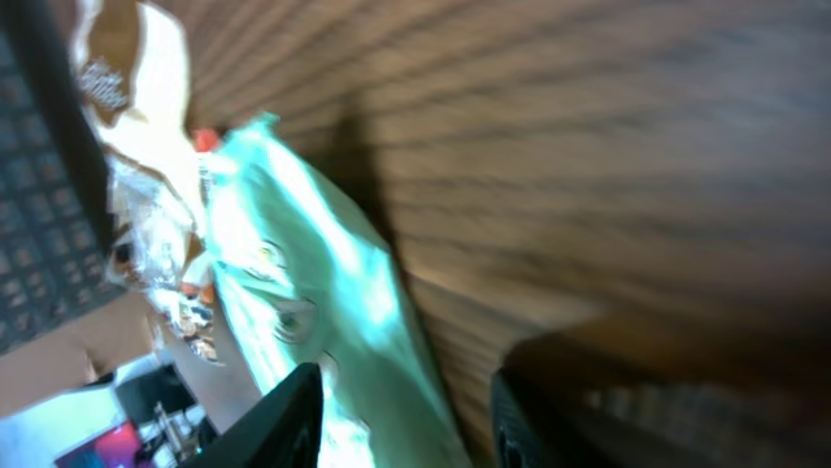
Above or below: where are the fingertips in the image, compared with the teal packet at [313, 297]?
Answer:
below
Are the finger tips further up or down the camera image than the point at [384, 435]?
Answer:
up
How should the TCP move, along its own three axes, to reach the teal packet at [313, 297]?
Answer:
26 millimetres left, 10 millimetres up, 21 millimetres forward
